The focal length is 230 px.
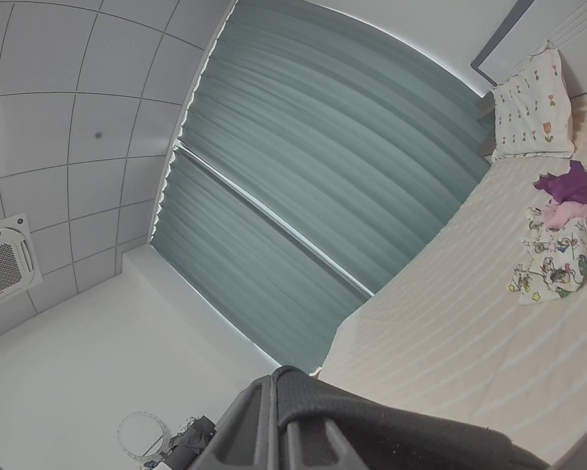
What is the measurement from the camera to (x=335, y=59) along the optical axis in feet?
5.138

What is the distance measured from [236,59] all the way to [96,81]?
123.3 cm

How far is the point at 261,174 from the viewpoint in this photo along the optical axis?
81.21 inches

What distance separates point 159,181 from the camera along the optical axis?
251.1 centimetres

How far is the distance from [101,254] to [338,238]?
2790mm

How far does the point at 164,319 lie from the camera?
8.425 feet

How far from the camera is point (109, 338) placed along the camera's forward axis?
1.997 meters

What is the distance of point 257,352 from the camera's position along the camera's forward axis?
8.593ft

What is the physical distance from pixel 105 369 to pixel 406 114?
12.222 feet

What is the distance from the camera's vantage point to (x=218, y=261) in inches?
100.31

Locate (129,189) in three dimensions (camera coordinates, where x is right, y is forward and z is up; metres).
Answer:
(-1.814, 2.166, 0.547)

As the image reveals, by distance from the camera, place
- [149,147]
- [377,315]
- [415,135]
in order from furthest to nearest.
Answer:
[149,147] → [415,135] → [377,315]

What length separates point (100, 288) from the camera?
7.773 ft

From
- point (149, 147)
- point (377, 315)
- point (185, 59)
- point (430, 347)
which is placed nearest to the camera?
point (430, 347)

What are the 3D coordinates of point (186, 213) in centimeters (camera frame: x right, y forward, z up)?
(-127.1, 254.7, 27.8)

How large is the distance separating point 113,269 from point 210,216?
1.734 metres

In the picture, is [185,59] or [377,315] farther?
[185,59]

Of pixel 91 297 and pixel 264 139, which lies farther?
pixel 91 297

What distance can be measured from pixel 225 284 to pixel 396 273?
1.872 metres

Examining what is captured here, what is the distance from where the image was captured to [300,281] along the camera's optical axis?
220.9 cm

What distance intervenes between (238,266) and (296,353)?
4.099 feet

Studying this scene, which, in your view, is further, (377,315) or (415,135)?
(415,135)

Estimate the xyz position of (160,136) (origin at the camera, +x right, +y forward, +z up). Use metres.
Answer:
(-1.391, 2.123, 1.088)
